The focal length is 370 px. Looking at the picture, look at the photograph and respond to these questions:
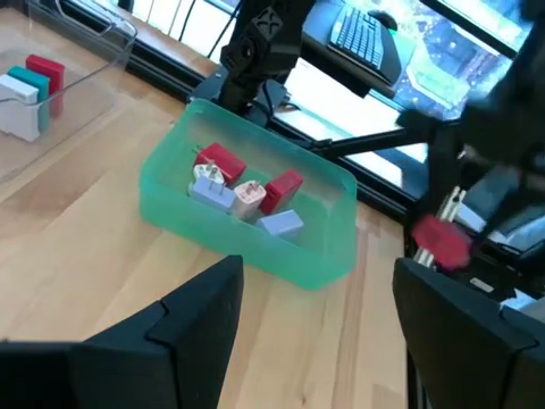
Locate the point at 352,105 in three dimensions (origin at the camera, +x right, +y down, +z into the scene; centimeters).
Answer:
(19.4, -24.1, 88.8)

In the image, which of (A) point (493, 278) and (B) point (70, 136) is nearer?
(B) point (70, 136)

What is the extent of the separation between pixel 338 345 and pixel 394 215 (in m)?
0.294

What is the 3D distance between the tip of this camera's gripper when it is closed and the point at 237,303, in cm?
2.6

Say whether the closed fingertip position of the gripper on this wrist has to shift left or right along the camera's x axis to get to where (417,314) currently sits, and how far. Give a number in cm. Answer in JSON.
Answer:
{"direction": "right", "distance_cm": 2.2}

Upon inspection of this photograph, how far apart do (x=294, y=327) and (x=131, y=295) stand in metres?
0.175

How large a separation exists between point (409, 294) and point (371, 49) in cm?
96.9

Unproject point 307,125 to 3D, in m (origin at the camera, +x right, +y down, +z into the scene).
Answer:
(0.067, -0.153, 0.713)

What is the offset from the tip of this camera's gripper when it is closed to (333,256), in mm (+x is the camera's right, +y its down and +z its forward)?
(66, 47, 367)

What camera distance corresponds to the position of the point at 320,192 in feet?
1.881

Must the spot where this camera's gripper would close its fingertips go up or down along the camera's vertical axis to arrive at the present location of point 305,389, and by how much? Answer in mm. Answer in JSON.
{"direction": "down", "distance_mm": 165}

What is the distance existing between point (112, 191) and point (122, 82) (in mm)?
227

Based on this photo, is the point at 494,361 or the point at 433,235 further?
the point at 433,235

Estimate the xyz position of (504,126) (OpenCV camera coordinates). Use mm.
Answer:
(183, -61, 283)

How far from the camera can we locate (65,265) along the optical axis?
0.346 metres

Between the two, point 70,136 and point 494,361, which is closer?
point 494,361

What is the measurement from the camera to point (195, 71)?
2.165ft

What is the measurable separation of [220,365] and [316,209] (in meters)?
0.481

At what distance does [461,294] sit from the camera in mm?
78

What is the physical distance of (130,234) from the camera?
1.301ft

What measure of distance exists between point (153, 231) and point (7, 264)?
0.135 metres

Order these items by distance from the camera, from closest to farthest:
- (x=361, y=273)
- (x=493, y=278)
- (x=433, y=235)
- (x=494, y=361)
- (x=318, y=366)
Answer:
(x=494, y=361) → (x=433, y=235) → (x=318, y=366) → (x=361, y=273) → (x=493, y=278)

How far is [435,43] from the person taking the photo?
290.1 centimetres

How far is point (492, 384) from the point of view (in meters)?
0.061

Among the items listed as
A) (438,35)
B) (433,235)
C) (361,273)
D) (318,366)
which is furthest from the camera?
(438,35)

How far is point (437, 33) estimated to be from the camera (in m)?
2.857

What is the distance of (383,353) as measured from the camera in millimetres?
434
